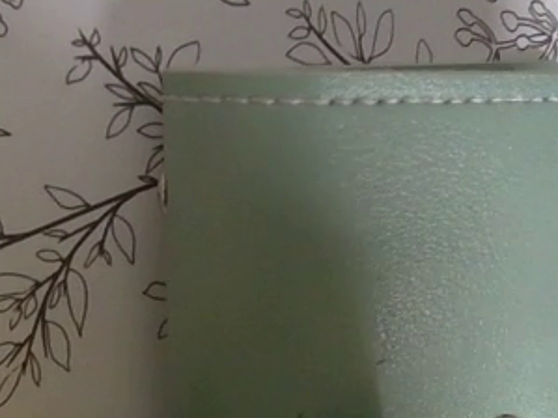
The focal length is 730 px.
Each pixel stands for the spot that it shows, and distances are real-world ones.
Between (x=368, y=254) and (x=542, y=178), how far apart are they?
1.06 inches

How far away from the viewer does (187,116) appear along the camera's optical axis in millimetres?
86

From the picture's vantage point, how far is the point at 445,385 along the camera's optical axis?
0.102 m

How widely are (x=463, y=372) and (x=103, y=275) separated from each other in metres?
0.051

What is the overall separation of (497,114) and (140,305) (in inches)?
2.12

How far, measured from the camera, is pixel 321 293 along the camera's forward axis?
0.093 meters

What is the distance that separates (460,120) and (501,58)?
0.040 m

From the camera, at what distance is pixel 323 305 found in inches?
3.69

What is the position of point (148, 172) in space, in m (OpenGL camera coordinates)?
(-0.018, 0.005, -0.098)

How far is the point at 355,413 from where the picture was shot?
0.098 metres

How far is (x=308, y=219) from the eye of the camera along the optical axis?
9.0 cm

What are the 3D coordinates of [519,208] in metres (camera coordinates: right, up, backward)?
(0.032, 0.000, -0.100)

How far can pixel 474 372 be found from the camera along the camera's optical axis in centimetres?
10.3

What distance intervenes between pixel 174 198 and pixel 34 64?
0.078 ft

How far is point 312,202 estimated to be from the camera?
3.55 inches

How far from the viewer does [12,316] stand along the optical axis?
0.091 metres

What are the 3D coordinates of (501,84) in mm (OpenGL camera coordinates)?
(29, 16, -96)

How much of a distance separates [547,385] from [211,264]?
0.055m
